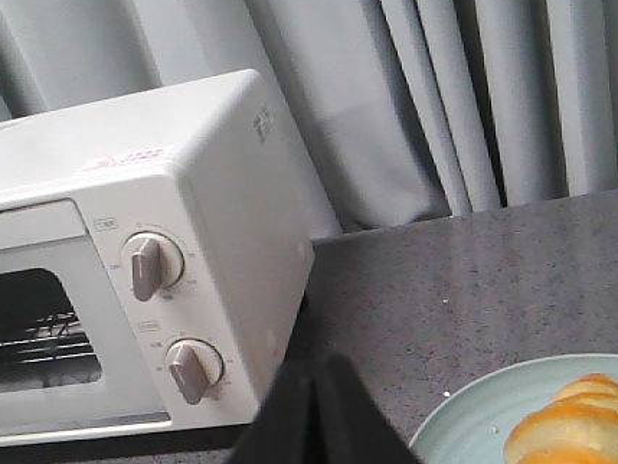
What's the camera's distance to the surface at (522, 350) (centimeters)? Roughly 49.2 centimeters
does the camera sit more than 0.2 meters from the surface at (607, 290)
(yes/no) Yes
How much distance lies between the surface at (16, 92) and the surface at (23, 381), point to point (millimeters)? Roughly 370 millimeters
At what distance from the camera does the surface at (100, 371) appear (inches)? Roughly 19.0 inches
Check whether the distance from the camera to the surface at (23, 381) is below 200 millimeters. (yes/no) No
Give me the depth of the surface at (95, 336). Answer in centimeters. Roughly 45.1 centimeters
